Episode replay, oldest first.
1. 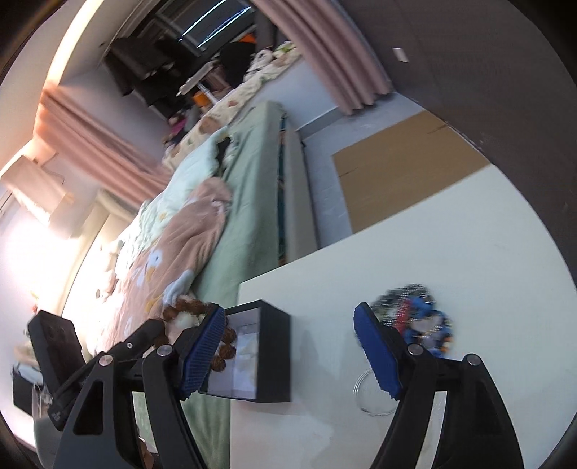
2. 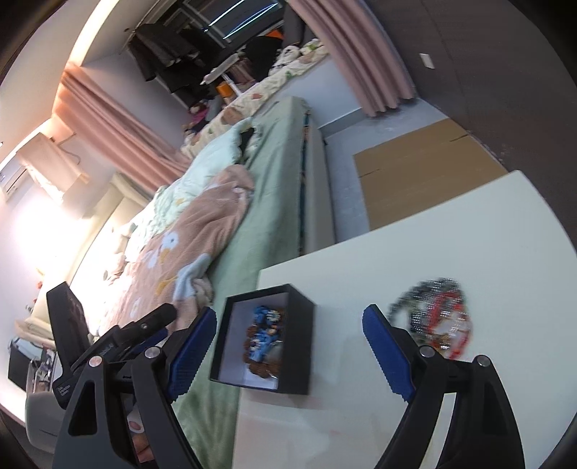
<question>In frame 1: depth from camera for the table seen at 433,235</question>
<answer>21.4 centimetres</answer>
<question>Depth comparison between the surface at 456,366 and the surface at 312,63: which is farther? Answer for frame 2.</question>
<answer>The surface at 312,63</answer>
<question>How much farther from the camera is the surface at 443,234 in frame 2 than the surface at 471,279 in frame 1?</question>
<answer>4.9 centimetres</answer>
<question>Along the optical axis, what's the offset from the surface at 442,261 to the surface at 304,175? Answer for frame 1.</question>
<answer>89.7 centimetres</answer>
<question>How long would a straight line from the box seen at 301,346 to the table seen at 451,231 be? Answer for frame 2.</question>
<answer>21.5 centimetres</answer>
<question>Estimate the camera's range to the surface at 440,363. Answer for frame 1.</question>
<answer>6.5 centimetres</answer>
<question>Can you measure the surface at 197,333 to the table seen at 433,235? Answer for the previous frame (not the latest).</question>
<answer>24.7 centimetres</answer>
